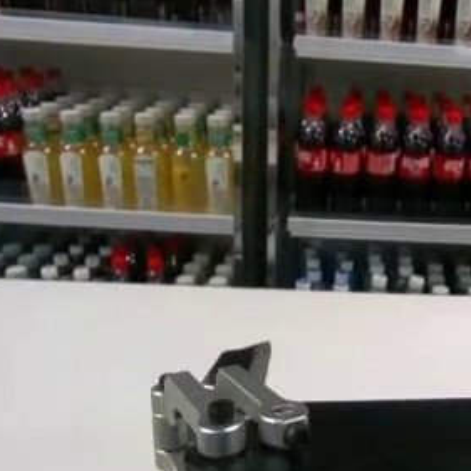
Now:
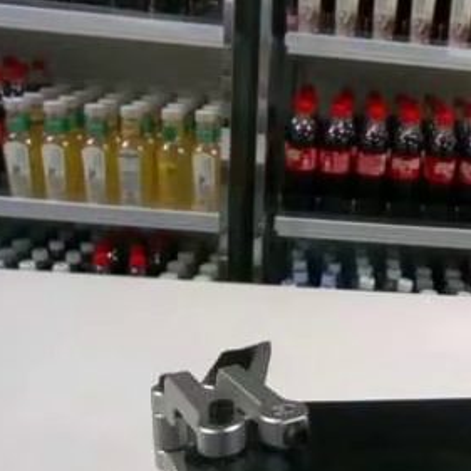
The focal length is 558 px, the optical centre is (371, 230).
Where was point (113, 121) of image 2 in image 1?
[127, 128]
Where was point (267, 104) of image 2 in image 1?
[277, 107]
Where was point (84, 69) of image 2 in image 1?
[99, 78]
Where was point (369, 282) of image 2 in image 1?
[381, 279]
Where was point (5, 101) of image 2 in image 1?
[23, 111]
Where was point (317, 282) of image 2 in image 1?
[331, 280]
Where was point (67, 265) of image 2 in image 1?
[87, 269]
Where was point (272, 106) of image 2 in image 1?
[282, 109]
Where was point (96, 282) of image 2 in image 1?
[118, 290]
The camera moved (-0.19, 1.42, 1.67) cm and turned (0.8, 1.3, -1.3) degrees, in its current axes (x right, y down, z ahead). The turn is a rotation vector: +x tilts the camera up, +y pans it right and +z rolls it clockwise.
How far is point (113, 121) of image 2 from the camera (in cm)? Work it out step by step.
Same point in image 1: (127, 128)
Lens distortion: small
Without the rotation = (127, 128) rotated by (-0.8, -1.3, 1.3) degrees = (115, 129)
Disparity in y = 129 - 121 = 8 px, too small to triangulate
Depth ≈ 108.7 cm
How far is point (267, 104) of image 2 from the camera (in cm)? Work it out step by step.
Same point in image 1: (277, 107)
Lens distortion: small
Without the rotation = (277, 107) rotated by (-0.8, -1.3, 1.3) degrees = (267, 112)
Disparity in y = 112 - 104 = 8 px, too small to triangulate
Depth ≈ 96.8 cm
